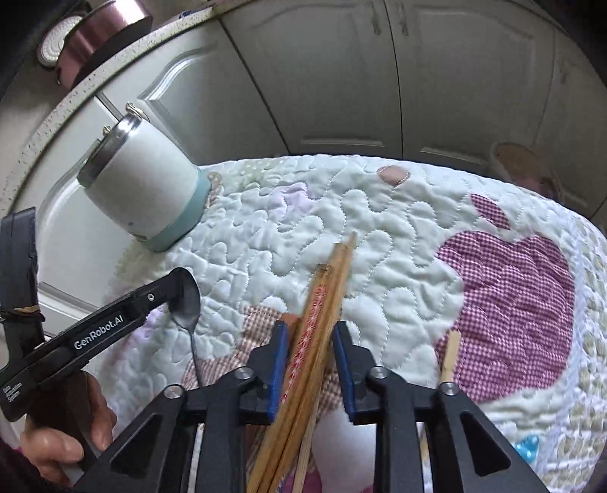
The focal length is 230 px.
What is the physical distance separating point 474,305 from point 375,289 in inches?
2.53

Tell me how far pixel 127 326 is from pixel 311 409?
0.109 metres

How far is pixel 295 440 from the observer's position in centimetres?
9.2

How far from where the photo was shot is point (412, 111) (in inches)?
20.76

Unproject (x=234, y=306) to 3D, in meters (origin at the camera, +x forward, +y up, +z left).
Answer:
(0.158, -0.026, 0.050)

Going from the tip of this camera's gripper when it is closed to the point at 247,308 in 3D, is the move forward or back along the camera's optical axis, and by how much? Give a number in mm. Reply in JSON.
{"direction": "forward", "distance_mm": 25}

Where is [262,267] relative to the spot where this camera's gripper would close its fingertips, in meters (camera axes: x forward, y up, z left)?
(0.034, 0.038, 0.032)

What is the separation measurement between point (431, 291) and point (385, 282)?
0.029m

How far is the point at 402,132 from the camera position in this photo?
0.619m

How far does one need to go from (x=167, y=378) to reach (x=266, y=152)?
80.2 centimetres

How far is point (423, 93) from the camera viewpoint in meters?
0.453

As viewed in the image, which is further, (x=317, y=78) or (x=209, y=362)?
(x=317, y=78)

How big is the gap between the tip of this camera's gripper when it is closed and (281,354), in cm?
3.9

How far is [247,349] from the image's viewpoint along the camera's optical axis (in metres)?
0.143

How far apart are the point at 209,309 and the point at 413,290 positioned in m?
0.142

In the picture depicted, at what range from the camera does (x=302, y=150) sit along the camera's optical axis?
86.7cm

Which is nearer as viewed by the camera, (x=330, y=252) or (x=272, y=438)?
(x=272, y=438)

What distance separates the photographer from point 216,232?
19.4 cm

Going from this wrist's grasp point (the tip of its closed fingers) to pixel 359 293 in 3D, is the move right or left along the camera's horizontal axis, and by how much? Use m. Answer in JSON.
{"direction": "right", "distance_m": 0.032}

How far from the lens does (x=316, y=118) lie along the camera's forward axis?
0.687 m

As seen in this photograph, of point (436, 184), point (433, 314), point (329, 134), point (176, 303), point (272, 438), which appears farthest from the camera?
point (329, 134)

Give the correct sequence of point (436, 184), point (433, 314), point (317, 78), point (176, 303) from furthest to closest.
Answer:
point (317, 78) > point (176, 303) > point (436, 184) > point (433, 314)

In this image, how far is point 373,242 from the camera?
0.148 m

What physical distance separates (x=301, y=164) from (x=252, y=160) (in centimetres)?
6.6

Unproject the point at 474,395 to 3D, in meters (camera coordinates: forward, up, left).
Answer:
(0.091, -0.070, -0.094)

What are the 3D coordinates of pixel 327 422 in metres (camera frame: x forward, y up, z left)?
(0.112, -0.087, -0.012)

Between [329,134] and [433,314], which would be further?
[329,134]
